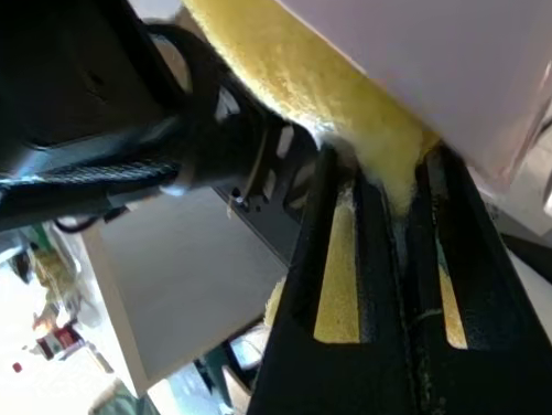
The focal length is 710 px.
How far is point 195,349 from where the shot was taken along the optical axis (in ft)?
6.546

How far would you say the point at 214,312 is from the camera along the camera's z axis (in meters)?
2.098

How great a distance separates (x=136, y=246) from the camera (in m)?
2.202

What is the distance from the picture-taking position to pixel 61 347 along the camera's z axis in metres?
1.781

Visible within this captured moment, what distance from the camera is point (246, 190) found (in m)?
0.622

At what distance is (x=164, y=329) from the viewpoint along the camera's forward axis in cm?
202.2

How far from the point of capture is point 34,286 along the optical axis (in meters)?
1.798
